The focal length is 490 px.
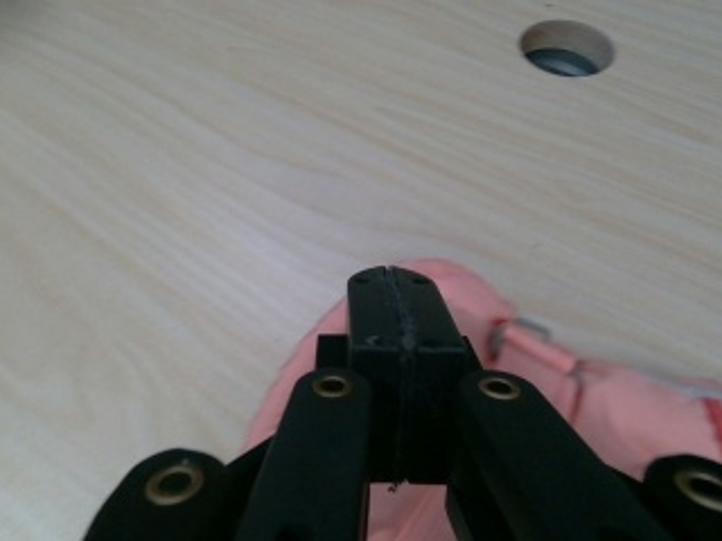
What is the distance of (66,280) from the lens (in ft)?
0.660

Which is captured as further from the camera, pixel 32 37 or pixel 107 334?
pixel 32 37

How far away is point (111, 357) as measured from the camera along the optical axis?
18.4 cm

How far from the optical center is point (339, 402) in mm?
66

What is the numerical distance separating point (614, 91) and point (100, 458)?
27.8 cm

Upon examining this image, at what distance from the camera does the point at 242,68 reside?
0.266 metres

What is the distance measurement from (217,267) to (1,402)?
94 mm

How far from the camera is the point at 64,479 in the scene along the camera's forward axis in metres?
0.162

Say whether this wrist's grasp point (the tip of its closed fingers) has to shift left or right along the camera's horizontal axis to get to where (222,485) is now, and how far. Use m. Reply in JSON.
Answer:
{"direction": "left", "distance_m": 0.019}

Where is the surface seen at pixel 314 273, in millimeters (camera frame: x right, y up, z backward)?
(-19, -1, -200)

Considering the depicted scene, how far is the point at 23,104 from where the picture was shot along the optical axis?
0.850 ft

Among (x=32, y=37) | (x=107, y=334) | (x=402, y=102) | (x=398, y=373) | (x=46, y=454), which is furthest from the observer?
(x=32, y=37)

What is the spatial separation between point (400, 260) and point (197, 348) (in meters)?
0.087

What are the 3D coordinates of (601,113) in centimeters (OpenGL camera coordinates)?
(11.5, 7.5, -24.0)

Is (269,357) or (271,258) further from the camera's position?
(271,258)

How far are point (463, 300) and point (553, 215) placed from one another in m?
0.064

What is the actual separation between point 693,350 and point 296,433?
17.4 cm

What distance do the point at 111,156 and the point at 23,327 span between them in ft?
0.305

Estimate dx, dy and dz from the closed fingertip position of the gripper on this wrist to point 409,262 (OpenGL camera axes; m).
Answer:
(0.016, 0.010, -0.088)

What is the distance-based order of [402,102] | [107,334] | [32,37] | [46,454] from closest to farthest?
[46,454] → [107,334] → [402,102] → [32,37]

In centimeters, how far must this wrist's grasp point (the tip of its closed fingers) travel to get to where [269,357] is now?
8.4

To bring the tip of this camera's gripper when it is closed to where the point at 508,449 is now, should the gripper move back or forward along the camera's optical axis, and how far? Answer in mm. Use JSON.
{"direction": "back", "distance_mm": 55}

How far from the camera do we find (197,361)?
18.2 cm

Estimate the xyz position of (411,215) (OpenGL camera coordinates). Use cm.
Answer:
(2.2, 2.4, -21.3)

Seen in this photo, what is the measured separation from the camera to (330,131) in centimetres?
24.0

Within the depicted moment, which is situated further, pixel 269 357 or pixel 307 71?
pixel 307 71

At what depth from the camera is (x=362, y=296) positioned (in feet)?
0.308
